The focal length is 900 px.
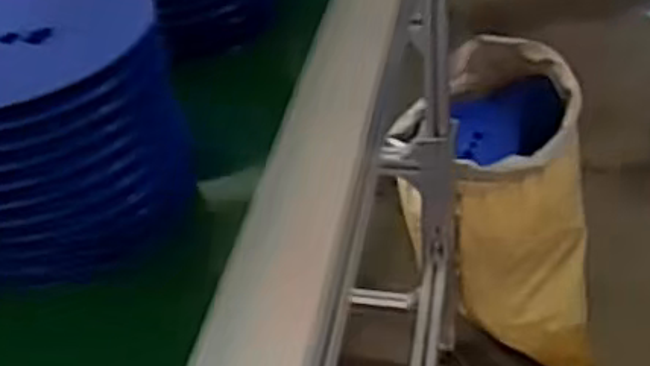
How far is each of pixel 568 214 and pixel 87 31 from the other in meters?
1.342

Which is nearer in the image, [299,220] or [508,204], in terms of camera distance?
[299,220]

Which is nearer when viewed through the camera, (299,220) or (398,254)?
(299,220)

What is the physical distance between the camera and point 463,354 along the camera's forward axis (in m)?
1.923

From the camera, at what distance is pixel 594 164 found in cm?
253.0

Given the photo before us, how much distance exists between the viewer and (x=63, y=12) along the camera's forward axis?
1.767 ft

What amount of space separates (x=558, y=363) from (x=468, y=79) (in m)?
0.596

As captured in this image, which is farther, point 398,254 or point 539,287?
point 398,254

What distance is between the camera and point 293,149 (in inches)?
20.80

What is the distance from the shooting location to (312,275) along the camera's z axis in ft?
1.615

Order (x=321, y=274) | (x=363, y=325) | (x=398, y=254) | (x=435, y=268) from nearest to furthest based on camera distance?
1. (x=321, y=274)
2. (x=435, y=268)
3. (x=363, y=325)
4. (x=398, y=254)

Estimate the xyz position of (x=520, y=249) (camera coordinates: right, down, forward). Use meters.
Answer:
(0.368, 0.126, 1.727)

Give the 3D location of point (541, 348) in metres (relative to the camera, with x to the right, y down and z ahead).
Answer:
(0.432, 0.331, 1.832)

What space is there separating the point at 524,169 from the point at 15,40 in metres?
1.250

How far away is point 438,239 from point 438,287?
0.089 metres

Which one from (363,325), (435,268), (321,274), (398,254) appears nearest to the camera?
(321,274)

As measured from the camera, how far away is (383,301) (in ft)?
6.244

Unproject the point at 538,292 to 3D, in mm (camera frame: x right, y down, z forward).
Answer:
(423, 217, 1819)

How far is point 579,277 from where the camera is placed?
184.1 cm

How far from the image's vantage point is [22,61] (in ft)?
1.633

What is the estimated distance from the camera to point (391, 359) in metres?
1.871

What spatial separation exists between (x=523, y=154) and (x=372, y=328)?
1.680ft

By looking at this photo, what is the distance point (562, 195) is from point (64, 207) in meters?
1.318
